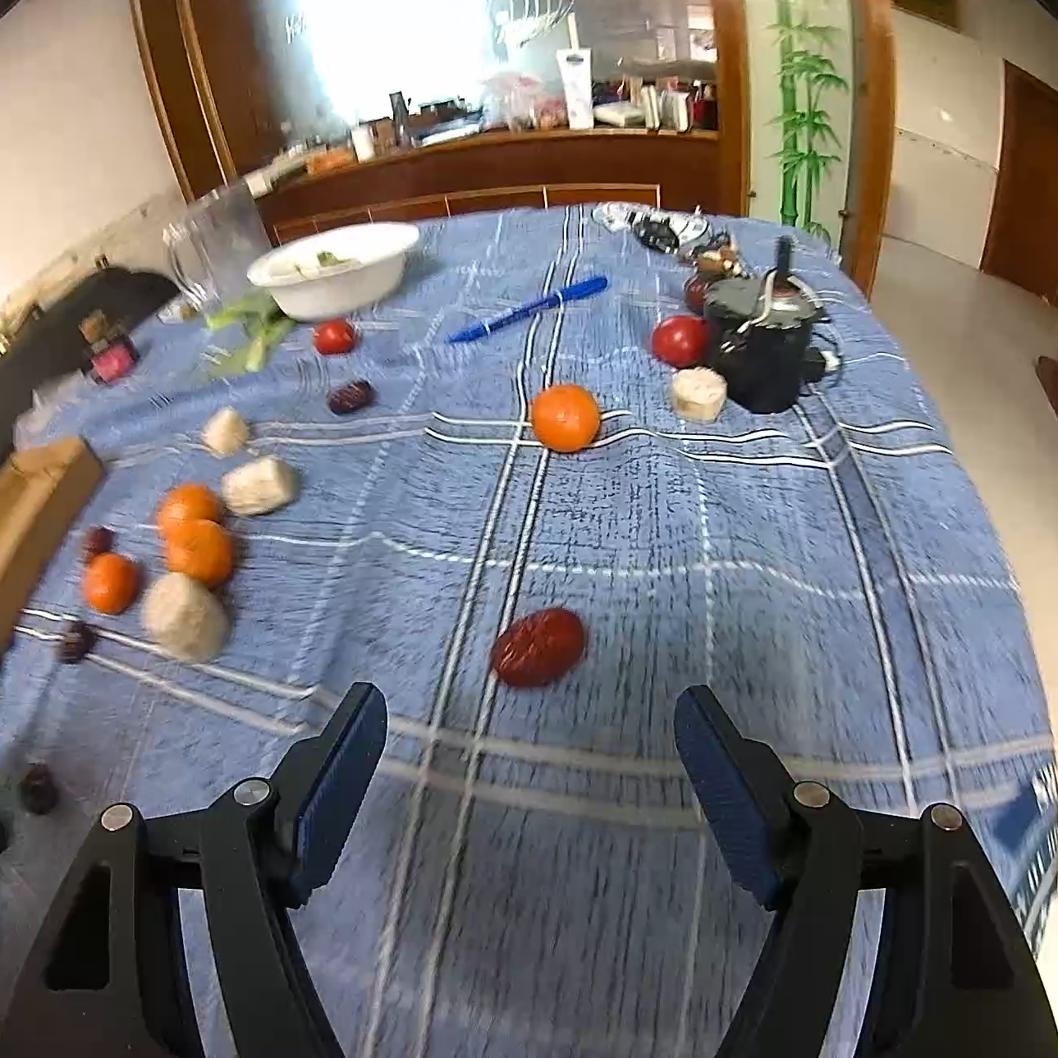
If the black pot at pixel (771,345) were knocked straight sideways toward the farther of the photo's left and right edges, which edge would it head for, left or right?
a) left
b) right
a)
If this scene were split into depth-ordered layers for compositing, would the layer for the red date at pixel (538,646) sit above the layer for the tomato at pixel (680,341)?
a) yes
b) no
a)
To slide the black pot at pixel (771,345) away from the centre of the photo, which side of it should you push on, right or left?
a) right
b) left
b)
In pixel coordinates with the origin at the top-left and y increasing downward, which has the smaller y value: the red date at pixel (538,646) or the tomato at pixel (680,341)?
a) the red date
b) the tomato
b)
